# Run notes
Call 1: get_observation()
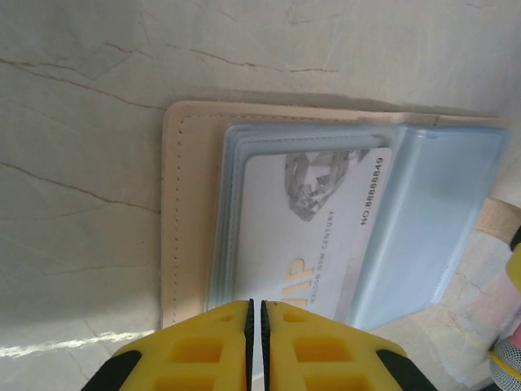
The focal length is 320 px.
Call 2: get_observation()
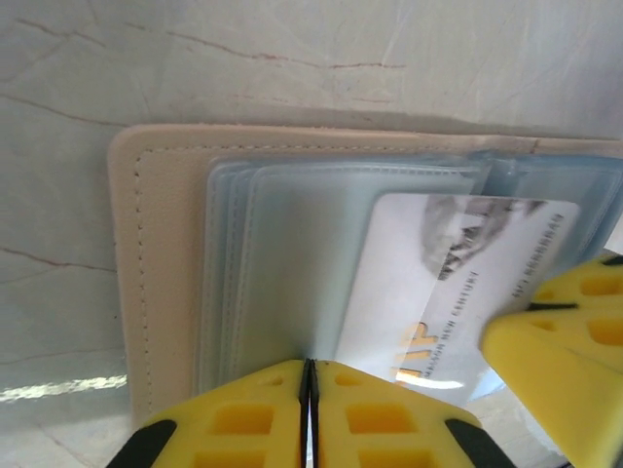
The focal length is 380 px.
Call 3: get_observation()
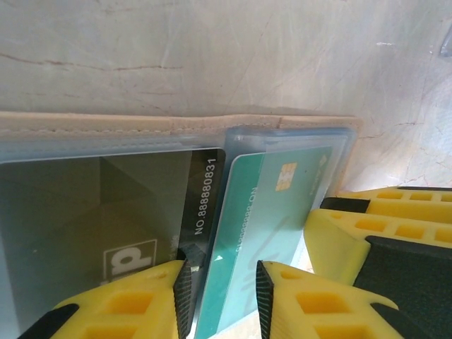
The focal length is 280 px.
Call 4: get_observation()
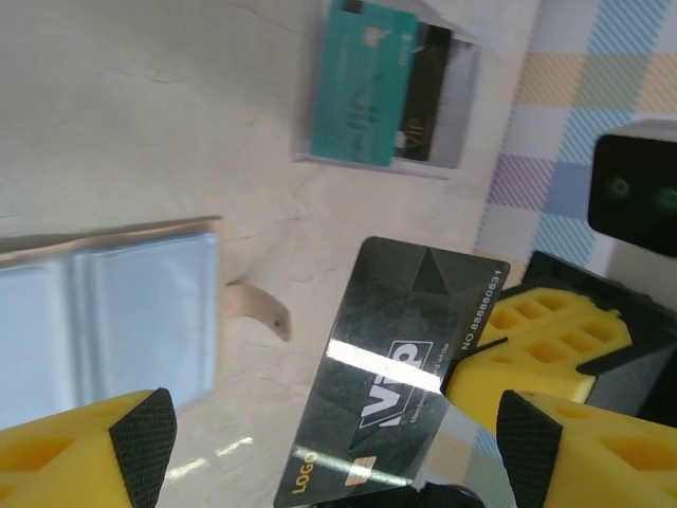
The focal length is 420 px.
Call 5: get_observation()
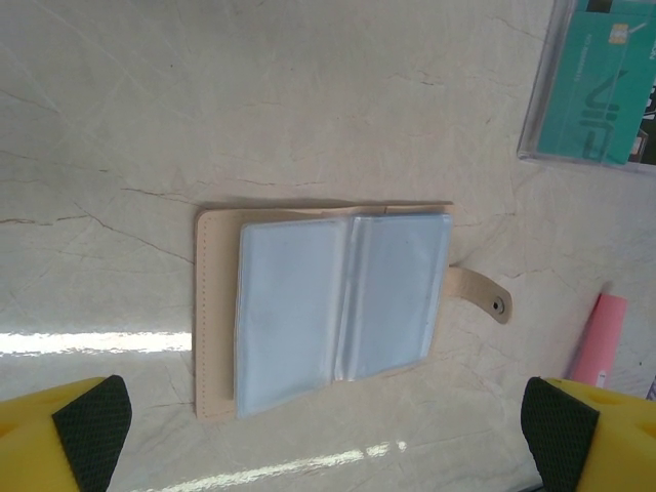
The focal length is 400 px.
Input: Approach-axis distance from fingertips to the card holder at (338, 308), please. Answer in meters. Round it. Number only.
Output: 0.11
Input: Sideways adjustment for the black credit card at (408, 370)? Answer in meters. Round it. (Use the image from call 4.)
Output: right 0.02
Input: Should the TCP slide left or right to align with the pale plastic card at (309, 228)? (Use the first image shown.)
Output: right
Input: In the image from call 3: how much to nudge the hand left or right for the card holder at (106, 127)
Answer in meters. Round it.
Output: left 0.03
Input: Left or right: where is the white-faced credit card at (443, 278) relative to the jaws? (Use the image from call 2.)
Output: right
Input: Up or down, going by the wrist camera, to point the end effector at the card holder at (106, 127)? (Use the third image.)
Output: up
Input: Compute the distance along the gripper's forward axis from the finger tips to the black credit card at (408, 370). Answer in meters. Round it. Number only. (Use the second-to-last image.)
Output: 0.02
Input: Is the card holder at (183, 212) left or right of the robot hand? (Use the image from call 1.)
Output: left
